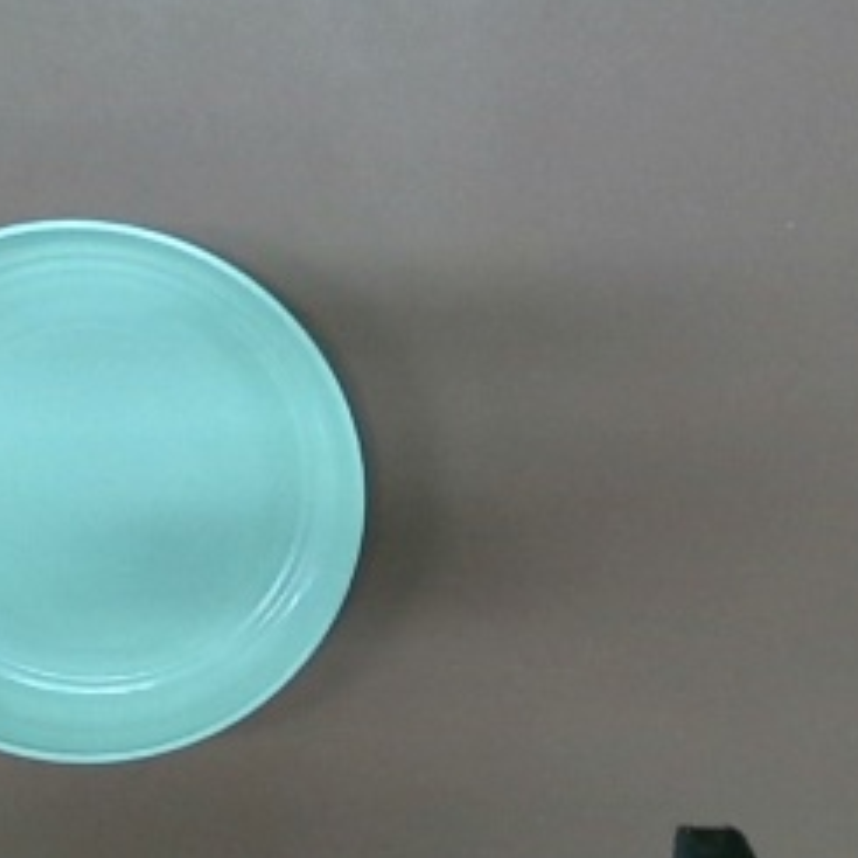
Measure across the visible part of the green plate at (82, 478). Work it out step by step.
Actual size: about 19.7 cm
Edge pixels: (78, 222), (78, 761)
Size in the image = 761 - 222 = 539 px
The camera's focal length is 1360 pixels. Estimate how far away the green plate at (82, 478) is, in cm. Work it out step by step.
Distance = focal length * actual size / size in the image = 1360 * 19.7 / 539 = 49.7 cm
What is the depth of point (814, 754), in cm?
53.5
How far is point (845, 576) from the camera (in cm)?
52.2
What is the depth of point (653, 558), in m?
0.516
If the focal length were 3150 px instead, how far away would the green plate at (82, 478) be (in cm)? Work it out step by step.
Distance = focal length * actual size / size in the image = 3150 * 19.7 / 539 = 115.1 cm
